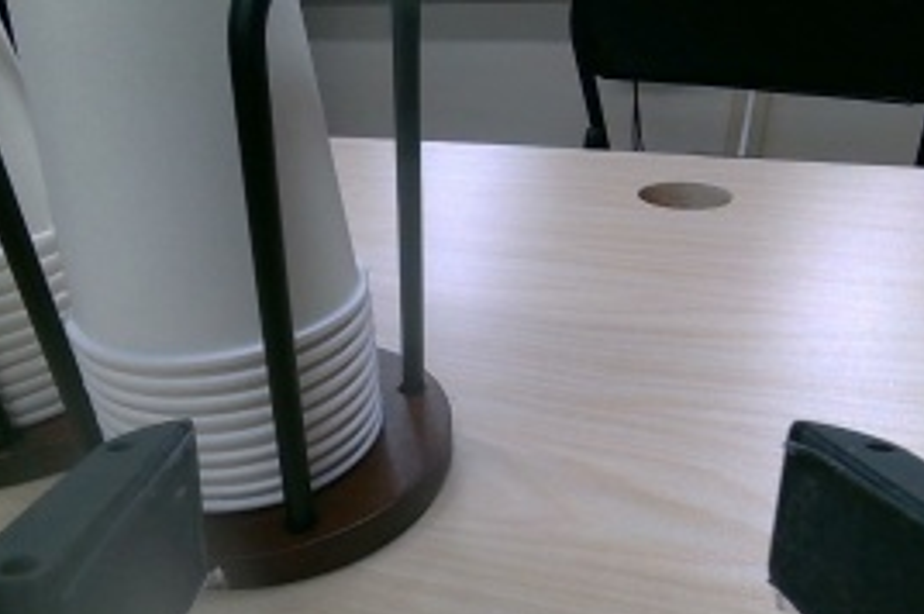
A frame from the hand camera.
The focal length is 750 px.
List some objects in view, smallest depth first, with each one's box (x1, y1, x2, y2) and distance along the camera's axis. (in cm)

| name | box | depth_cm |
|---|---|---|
| white paper cup | [10, 0, 359, 355] | 14.1 |
| white paper cup | [69, 290, 376, 466] | 16.8 |
| white paper cup | [69, 269, 372, 383] | 17.6 |
| white paper cup | [83, 317, 383, 514] | 18.7 |

